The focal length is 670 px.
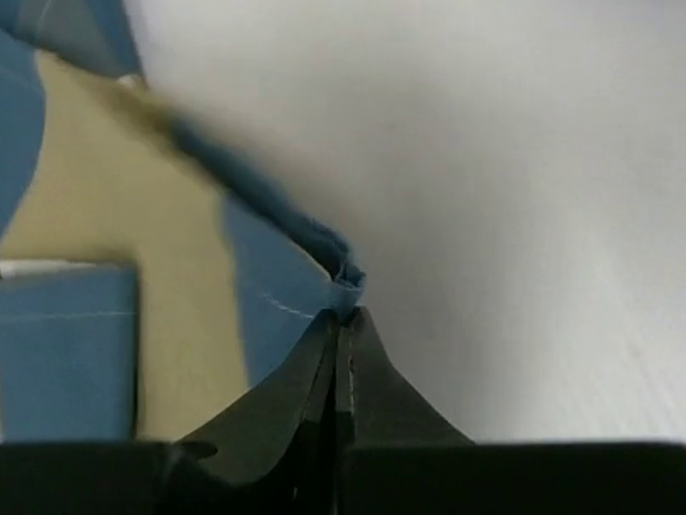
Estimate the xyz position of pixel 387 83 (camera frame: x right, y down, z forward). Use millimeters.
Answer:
(17, -68, 257)

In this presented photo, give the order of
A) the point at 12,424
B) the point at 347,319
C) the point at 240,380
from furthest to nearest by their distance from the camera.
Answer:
the point at 12,424 > the point at 240,380 > the point at 347,319

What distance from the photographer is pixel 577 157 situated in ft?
0.73

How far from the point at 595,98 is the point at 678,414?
4.19 inches

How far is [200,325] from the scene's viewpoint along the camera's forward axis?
27.1 centimetres

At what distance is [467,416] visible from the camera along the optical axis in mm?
240

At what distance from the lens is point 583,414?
22.1 centimetres

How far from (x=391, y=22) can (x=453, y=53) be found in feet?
0.10

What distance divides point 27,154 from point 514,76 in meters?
0.22

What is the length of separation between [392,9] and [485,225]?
0.305 feet

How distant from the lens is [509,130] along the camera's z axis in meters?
0.23

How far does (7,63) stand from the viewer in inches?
12.43

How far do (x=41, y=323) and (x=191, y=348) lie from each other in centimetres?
8.1

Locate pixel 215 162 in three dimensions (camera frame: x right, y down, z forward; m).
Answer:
(-0.053, -0.040, 0.281)

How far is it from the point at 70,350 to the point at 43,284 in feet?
0.11

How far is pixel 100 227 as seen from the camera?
29.6 cm

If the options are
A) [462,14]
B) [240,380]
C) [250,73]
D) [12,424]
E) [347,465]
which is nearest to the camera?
[347,465]

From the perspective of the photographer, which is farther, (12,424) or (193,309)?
(12,424)

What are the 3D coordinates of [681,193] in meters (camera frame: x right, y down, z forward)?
(0.108, -0.021, 0.208)

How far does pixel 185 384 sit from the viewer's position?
0.28 metres

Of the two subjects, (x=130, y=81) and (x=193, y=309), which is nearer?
(x=193, y=309)

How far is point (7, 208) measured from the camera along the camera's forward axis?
322mm

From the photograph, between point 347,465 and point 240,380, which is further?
point 240,380
